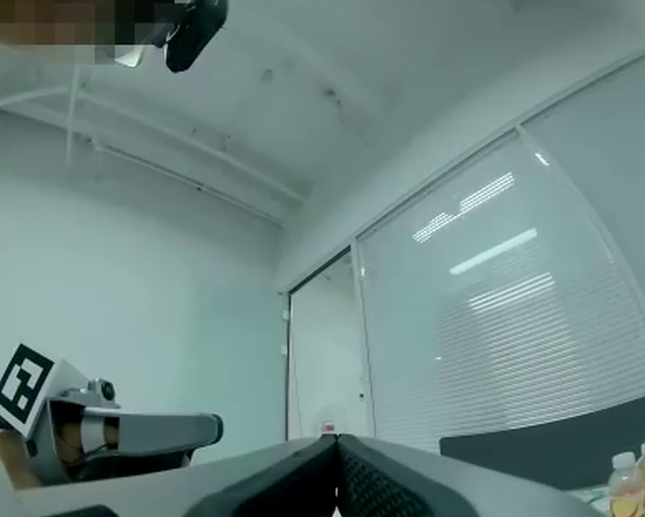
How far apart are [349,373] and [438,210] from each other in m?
1.503

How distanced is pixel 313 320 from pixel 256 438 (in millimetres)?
1159

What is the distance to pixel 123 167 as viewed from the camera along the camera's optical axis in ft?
7.231

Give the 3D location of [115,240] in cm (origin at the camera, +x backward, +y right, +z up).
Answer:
(-178.8, -170.0, 21.9)

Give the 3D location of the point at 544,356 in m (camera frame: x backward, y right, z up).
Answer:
(-0.654, 0.788, -0.312)

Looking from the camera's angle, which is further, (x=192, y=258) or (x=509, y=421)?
(x=192, y=258)

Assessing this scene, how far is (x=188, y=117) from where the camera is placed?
229.8 centimetres

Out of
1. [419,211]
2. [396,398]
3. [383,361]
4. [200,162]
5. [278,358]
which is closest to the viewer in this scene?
[396,398]

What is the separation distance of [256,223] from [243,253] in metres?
0.488

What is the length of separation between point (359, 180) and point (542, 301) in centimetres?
165.2

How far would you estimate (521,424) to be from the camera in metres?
0.598

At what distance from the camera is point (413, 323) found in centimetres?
118.3

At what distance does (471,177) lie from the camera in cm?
127.2

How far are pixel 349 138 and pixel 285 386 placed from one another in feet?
7.916

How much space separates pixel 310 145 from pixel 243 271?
144.5cm

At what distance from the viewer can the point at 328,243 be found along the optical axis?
2077 millimetres

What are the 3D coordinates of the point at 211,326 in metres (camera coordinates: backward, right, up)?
(-1.852, -0.884, -0.515)

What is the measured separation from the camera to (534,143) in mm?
1004

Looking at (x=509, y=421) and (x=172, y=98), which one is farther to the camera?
(x=172, y=98)

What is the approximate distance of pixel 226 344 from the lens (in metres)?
1.826

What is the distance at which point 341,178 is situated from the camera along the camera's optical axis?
2.377 m

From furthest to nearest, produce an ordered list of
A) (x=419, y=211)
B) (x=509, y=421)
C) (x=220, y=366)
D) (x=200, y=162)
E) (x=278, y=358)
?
(x=200, y=162), (x=278, y=358), (x=220, y=366), (x=419, y=211), (x=509, y=421)

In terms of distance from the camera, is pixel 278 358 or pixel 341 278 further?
pixel 341 278
